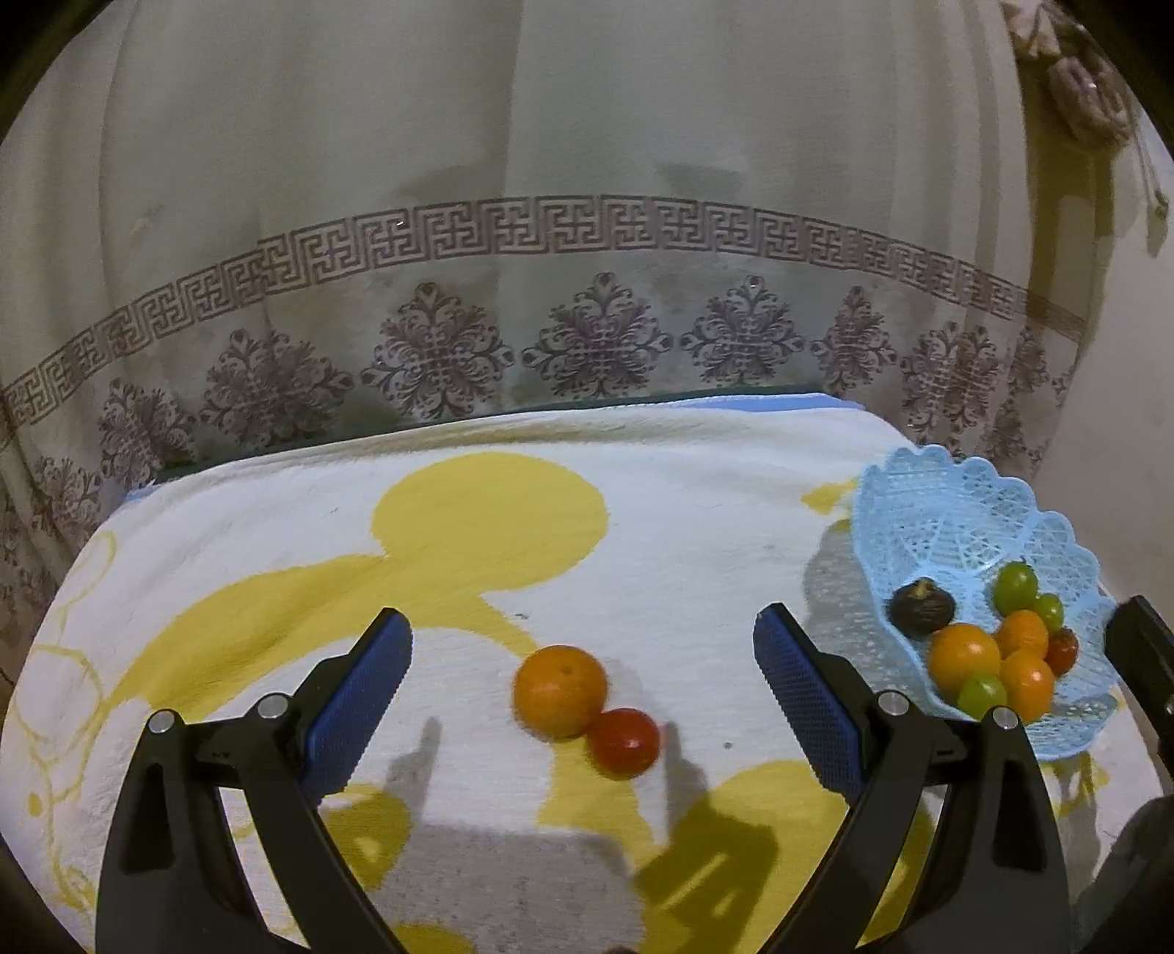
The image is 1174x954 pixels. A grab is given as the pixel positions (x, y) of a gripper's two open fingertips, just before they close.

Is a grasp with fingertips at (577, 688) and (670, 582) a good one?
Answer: No

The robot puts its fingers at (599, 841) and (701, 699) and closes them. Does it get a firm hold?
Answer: No

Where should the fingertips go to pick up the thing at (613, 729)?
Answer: [[554, 773], [625, 663]]

